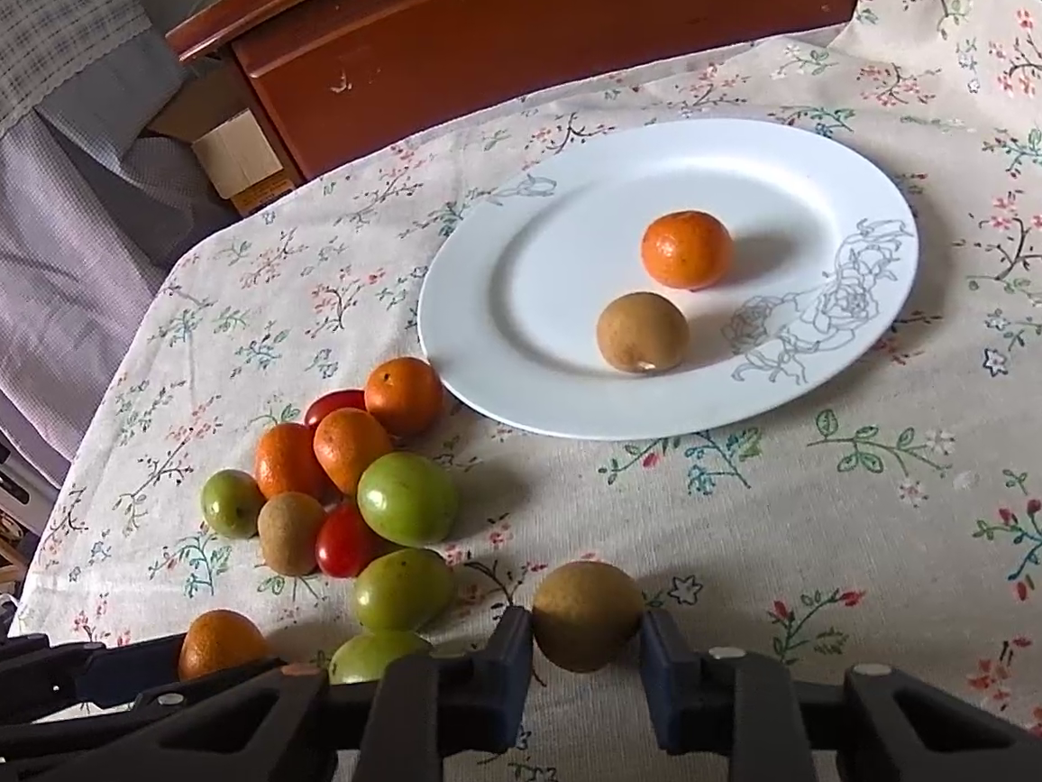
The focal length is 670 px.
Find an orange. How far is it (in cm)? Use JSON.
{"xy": [683, 248], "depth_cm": 22.9}
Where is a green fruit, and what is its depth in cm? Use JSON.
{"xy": [408, 500], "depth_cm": 20.2}
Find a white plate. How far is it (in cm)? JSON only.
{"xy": [518, 289], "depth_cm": 27.8}
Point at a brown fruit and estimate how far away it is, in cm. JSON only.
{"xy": [287, 525], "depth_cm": 21.4}
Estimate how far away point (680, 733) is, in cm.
9.7
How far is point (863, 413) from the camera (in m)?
0.20
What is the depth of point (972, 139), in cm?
26.1
